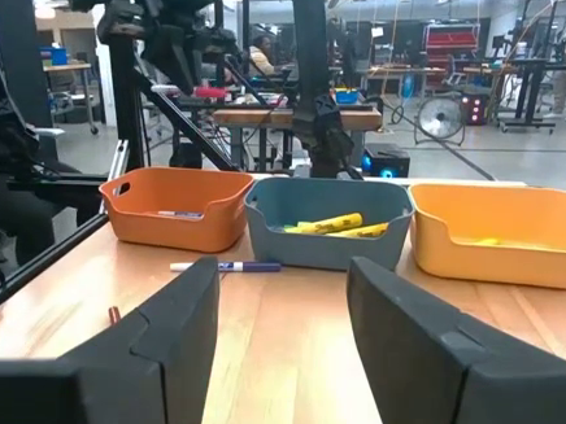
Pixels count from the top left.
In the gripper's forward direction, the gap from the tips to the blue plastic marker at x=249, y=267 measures thirty-seven centimetres.
